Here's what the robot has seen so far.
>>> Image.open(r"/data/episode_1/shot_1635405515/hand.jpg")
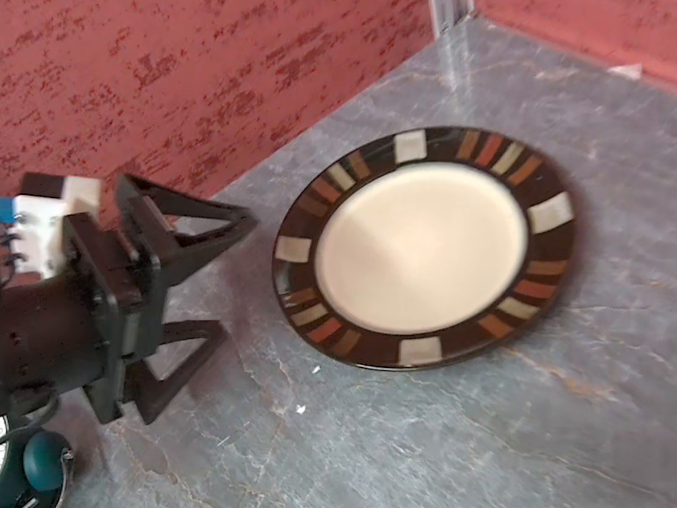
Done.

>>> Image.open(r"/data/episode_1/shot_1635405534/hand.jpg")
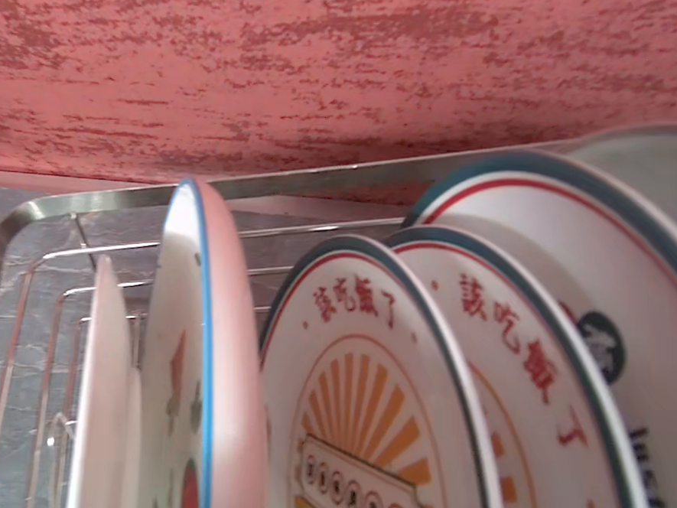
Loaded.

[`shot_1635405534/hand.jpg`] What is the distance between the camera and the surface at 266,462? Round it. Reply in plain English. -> It's about 8 centimeters away.
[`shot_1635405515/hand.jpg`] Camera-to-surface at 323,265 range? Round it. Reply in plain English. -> It's 42 centimeters away.
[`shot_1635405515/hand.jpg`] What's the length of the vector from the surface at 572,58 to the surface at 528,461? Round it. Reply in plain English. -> Roughly 38 centimeters in a straight line.
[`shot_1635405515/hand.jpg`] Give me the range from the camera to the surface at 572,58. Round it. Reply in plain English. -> The surface at 572,58 sits about 52 centimeters away.
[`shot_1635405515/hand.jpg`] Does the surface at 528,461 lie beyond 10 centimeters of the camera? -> Yes
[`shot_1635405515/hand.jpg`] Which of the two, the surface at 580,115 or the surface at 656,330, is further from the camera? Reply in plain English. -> Probably the surface at 580,115.
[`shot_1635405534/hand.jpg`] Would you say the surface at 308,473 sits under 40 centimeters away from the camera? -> Yes
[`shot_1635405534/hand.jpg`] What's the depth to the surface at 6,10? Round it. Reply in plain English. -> The depth is 29 centimeters.
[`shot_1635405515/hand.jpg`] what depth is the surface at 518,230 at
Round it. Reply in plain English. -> That's 39 centimeters.
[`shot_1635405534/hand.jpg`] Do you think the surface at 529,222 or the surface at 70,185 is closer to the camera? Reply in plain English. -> It's the surface at 529,222.
